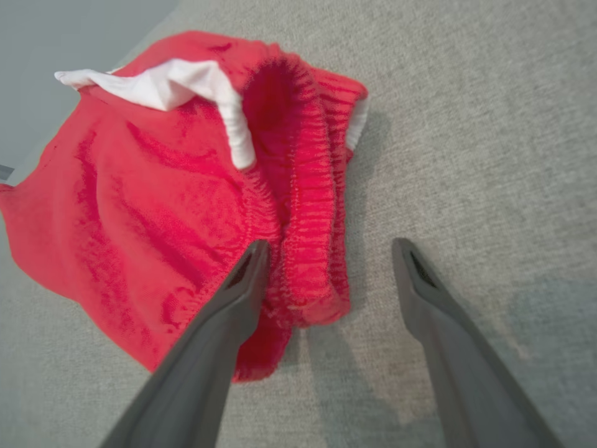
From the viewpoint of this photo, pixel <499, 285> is 0.085 m away.
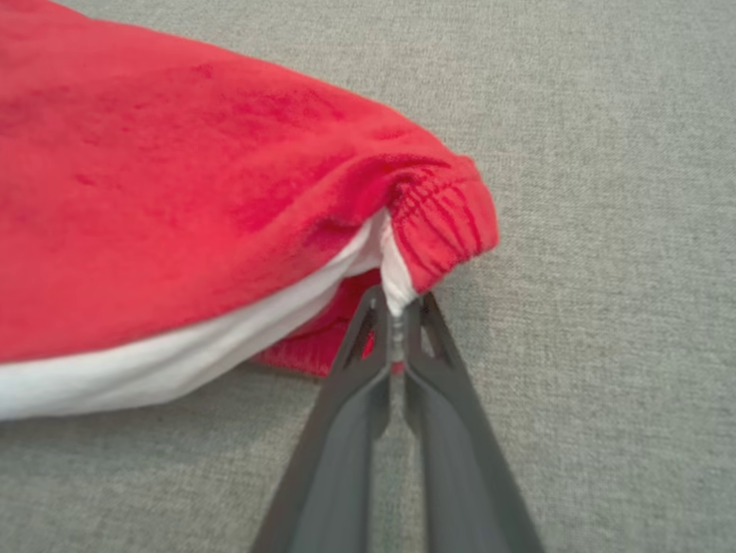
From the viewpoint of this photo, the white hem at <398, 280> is 0.094 m away.
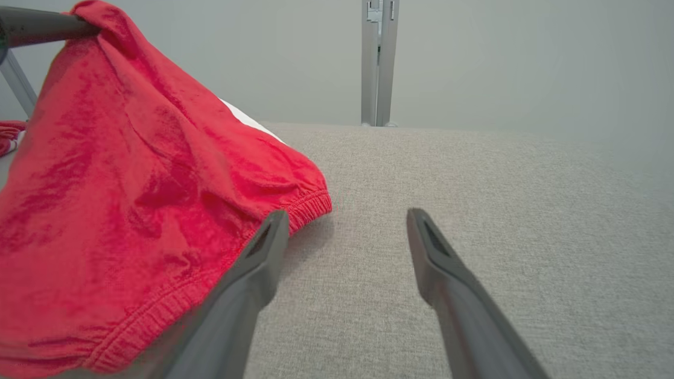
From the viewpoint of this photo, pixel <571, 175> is 0.309 m away.
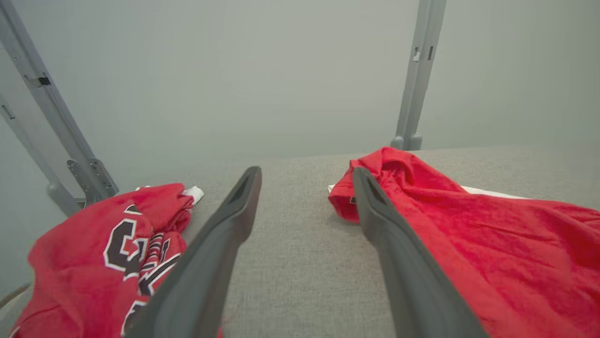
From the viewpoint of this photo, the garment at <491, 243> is 0.186 m away.
